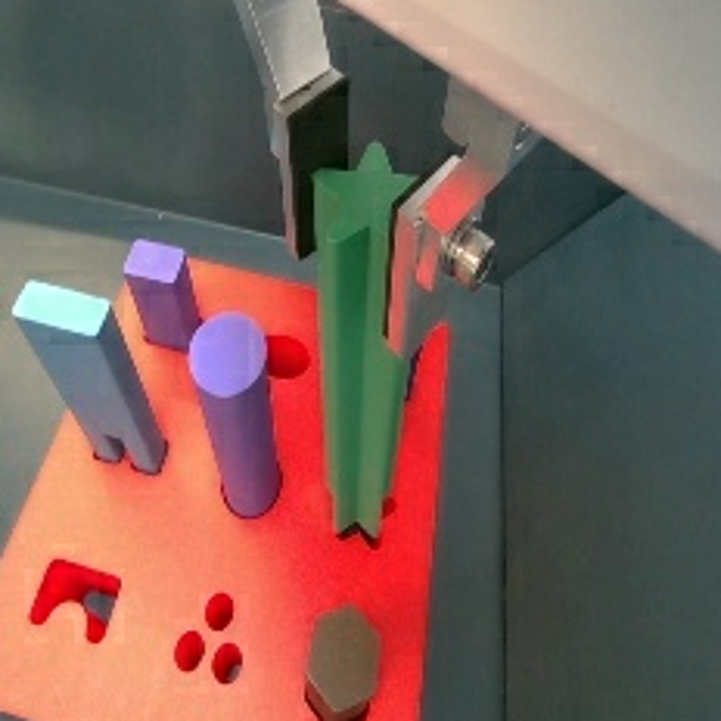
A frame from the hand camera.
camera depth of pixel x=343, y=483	218 millimeters
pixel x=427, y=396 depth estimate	319 millimeters
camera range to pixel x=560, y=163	368 millimeters
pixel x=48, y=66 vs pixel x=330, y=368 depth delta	205 millimeters
